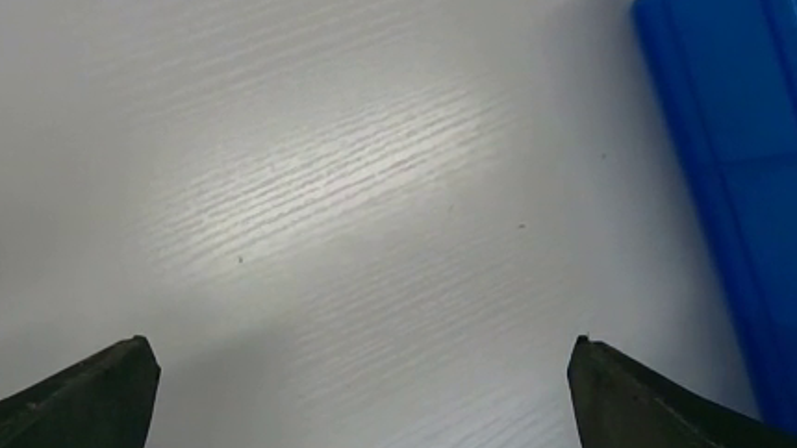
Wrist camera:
forward reach from the fingertips to the blue tray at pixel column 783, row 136 ... 14.5 centimetres.
the blue tray left-right relation to gripper ... Right.
